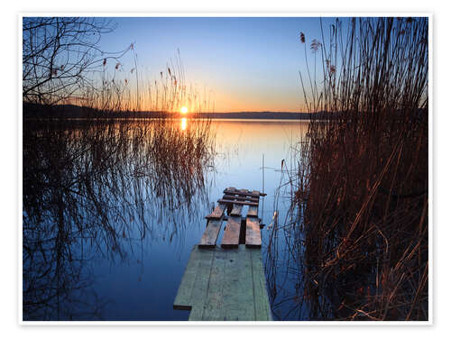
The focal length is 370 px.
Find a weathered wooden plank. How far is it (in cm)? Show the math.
Pixel: (260, 287)
Opposite edges: (254, 249), (264, 320)
Size in pixels = sqrt((264 - 254)**2 + (320 - 249)**2) = 72 px
Actual size ~ 65.0 cm
Depth = focal length * actual size / size in pixels = 370 * 65.0 / 72 = 334.0 cm
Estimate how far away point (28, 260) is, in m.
4.16
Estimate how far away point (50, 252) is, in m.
4.42
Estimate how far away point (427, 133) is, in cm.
336.6
